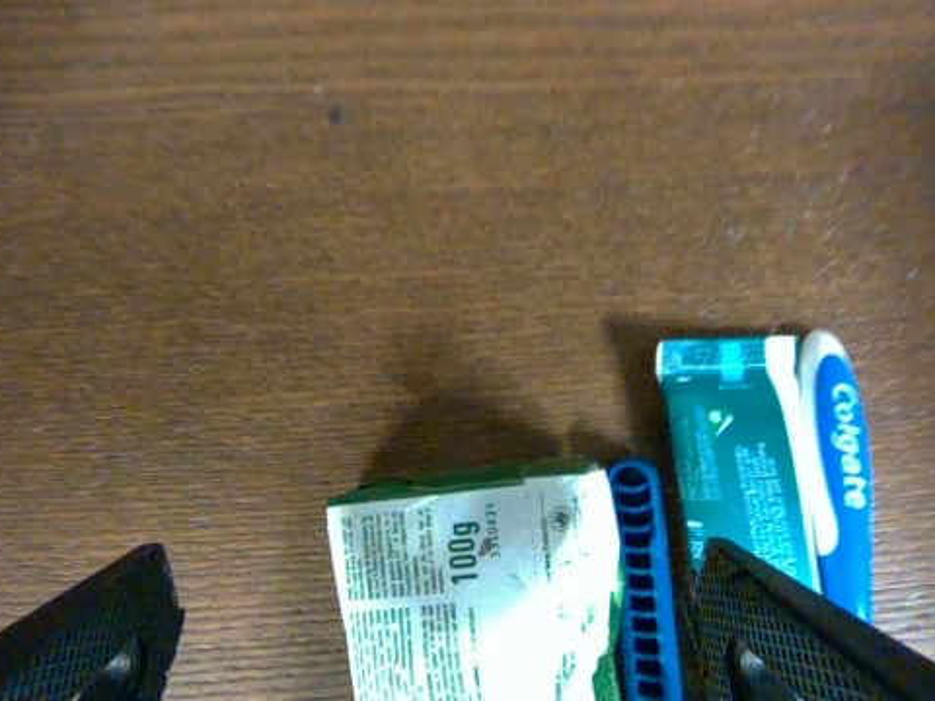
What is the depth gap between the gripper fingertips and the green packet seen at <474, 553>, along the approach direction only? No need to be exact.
0.02 meters
